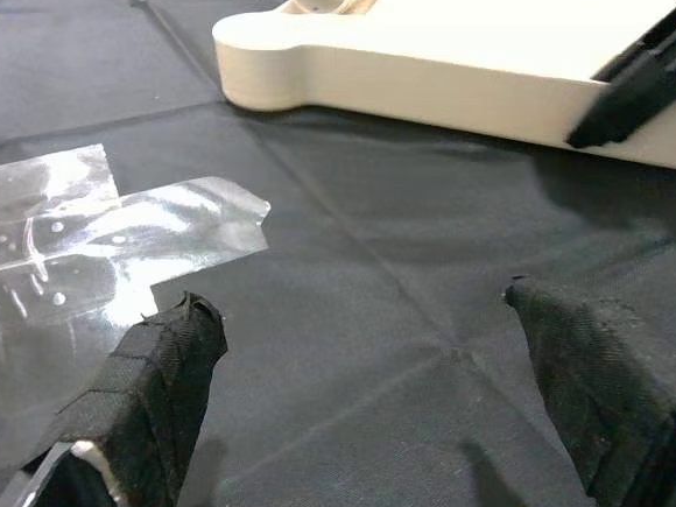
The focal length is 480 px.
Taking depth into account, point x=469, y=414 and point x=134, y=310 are 13.8 cm apart.
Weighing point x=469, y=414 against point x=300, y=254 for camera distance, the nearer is point x=469, y=414.
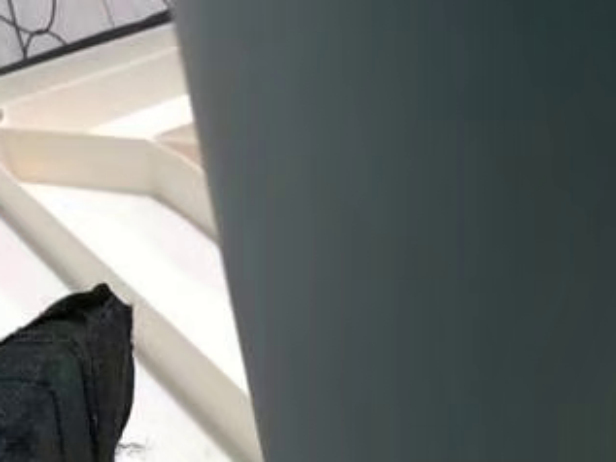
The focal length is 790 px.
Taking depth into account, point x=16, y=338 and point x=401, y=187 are 5.8 cm apart.
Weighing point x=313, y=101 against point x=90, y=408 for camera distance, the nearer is point x=313, y=101.
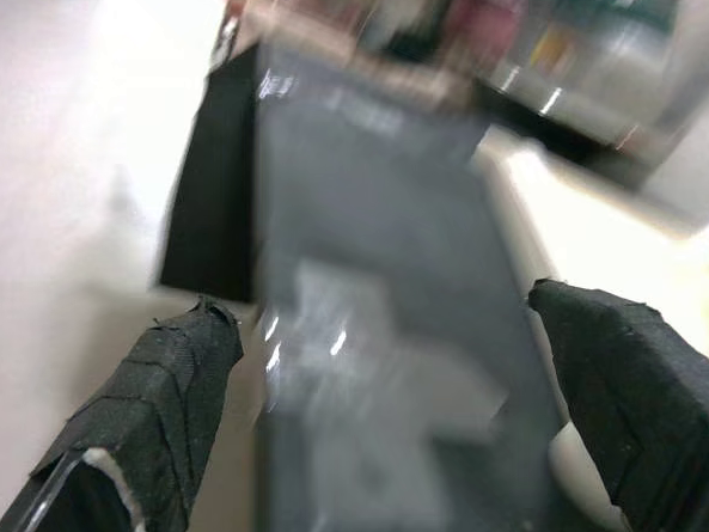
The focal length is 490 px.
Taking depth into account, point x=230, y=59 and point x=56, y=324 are 57.0 cm apart.
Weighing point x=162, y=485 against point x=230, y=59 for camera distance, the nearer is point x=162, y=485.
